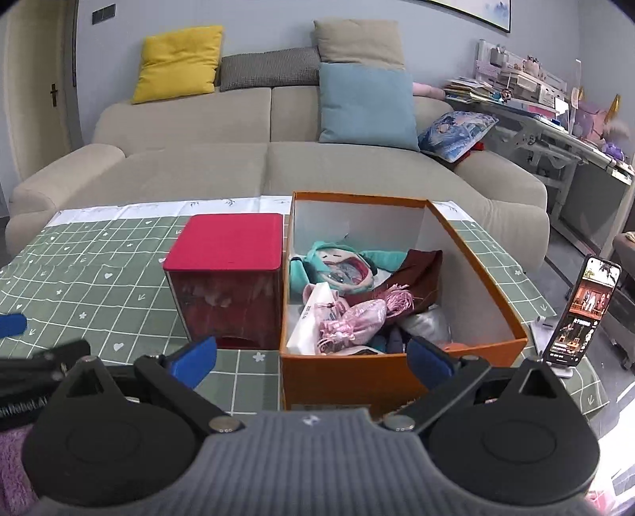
Of the white packet at (313,318) and the maroon cloth at (420,268), the camera is closer to the white packet.
For the red-lidded box at (229,278) versus point (144,369), the deeper object is the red-lidded box at (229,278).
The Euclidean distance from the teal plush at (337,270) to the bench at (99,274) measures 0.406 meters.
In the comparison between the bench at (99,274) and the pink tasselled pouch at (363,316), the closer to the camera is the pink tasselled pouch.
Taking depth into account, the red-lidded box at (229,278) and point (114,72) are 1.709 meters apart.
From the lens, the teal plush at (337,270) is about 0.416 meters away.
